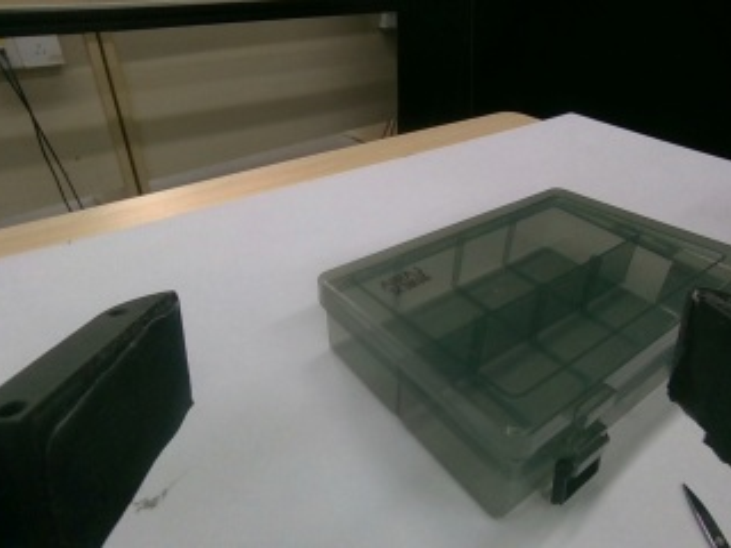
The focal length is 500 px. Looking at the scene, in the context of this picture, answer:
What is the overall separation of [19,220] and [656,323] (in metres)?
1.490

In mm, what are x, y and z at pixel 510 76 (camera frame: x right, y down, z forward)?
(395, -538, 1335)

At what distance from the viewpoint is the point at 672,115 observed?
0.961 m

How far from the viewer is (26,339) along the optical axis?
282 millimetres

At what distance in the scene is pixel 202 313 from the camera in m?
0.302

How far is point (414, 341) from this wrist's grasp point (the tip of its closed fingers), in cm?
11.5

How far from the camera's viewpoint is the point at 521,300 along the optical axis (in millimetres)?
253

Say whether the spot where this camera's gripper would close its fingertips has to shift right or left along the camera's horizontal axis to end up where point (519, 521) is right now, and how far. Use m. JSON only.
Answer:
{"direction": "right", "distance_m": 0.049}

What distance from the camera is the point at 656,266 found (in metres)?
0.300

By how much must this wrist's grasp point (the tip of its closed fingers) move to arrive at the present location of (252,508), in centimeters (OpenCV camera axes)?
(-5.9, 8.7, 8.8)

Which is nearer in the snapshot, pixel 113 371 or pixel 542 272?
pixel 113 371

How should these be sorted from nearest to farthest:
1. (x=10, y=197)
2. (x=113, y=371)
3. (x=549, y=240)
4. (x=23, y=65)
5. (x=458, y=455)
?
(x=113, y=371), (x=458, y=455), (x=549, y=240), (x=23, y=65), (x=10, y=197)

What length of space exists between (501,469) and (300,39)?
5.497 ft

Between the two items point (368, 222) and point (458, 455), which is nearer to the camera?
point (458, 455)

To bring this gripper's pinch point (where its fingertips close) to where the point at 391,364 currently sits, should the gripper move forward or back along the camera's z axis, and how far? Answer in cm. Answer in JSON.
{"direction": "forward", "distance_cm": 10.3}

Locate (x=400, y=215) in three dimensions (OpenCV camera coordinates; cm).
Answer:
(2.9, -4.8, 40.7)

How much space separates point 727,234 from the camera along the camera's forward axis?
0.390 metres

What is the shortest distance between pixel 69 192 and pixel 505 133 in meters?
1.248

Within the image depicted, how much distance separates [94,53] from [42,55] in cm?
11.9

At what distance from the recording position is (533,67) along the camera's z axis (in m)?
1.256

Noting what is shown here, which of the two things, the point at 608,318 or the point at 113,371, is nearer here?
the point at 113,371

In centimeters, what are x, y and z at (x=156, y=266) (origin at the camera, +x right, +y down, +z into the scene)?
(-14.3, -0.5, 34.2)

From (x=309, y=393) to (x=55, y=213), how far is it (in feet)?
4.566

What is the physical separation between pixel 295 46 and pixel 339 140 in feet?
1.276

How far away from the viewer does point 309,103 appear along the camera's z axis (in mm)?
1738

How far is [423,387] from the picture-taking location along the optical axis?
0.201m

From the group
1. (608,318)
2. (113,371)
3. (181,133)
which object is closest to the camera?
(113,371)
